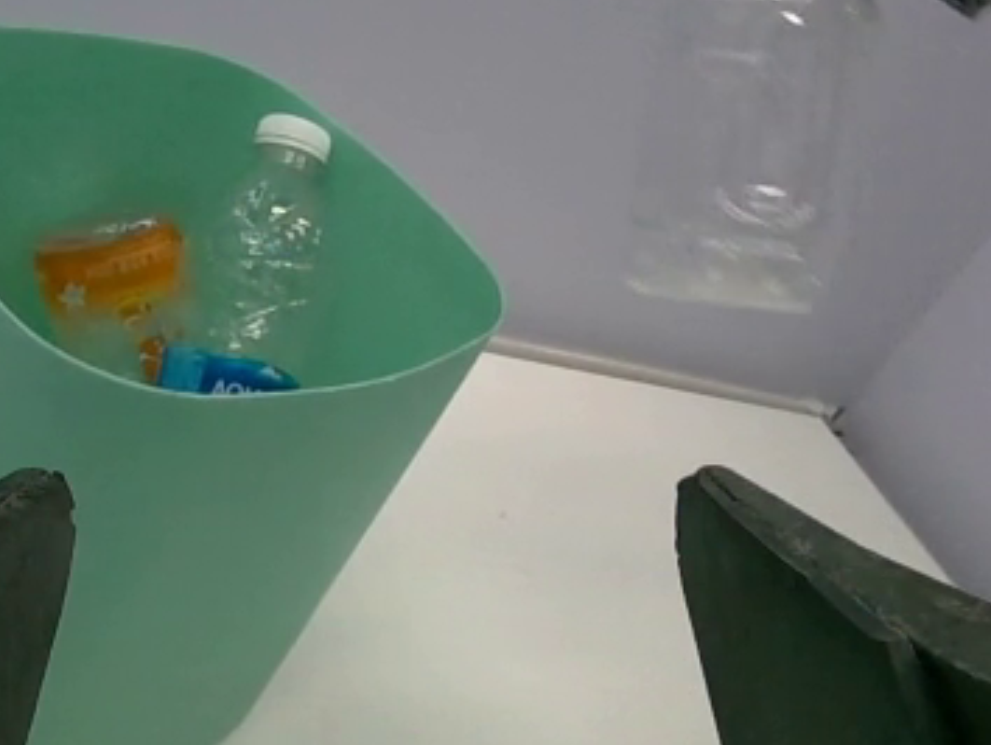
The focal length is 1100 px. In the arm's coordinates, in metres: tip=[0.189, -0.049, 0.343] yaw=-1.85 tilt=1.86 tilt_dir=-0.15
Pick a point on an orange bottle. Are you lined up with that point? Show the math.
Orange bottle: pixel (107, 270)
Where the gripper would land if lowered straight down: below the picture
Offset right in the picture ≈ -0.063 m
Offset up in the picture ≈ 0.282 m
Picture right, in the arm's axes = (cos(yaw), sin(yaw)) = (cos(-1.85), sin(-1.85)) = (-0.276, -0.961)
Picture up, in the arm's axes = (-sin(yaw), cos(yaw)) = (0.961, -0.276)
Move = offset right × picture right + offset up × picture up = -0.063 × (-0.276, -0.961) + 0.282 × (0.961, -0.276) = (0.288, -0.017) m
New position = tip + move = (0.189, -0.049) + (0.288, -0.017) = (0.477, -0.066) m
Distance to move = √(0.288² + (-0.017)²) = 0.289 m
Lined up (within 0.02 m)? 0.289 ≥ 0.02, so no
